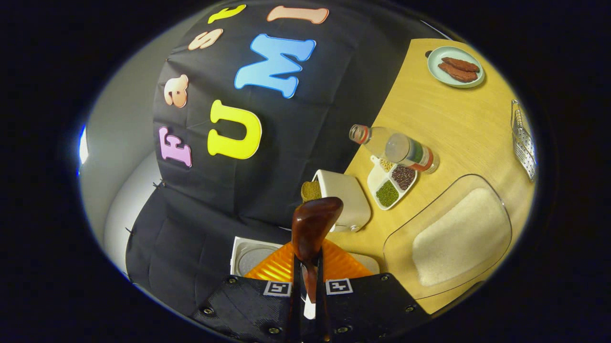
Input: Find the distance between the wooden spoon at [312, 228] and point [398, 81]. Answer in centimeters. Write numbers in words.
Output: sixty-three centimetres
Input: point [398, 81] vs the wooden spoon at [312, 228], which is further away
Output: point [398, 81]
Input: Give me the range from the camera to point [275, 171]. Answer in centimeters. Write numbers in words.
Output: eighty-four centimetres
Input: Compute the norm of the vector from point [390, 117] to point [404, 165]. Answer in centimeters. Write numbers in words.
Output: thirty-two centimetres
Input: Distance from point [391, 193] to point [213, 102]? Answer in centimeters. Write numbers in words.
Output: eighty-seven centimetres
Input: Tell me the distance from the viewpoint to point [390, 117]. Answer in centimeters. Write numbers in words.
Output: forty-six centimetres
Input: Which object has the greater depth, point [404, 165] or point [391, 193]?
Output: point [391, 193]
